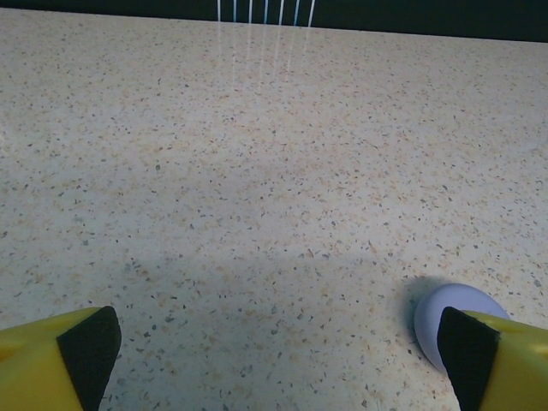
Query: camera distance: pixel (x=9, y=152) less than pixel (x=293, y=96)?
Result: yes
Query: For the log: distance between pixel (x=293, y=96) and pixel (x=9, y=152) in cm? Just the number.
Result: 22.5
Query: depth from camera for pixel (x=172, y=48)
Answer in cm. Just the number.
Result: 34.1
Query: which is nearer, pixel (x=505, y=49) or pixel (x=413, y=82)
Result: pixel (x=413, y=82)
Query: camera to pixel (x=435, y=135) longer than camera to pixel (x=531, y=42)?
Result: no
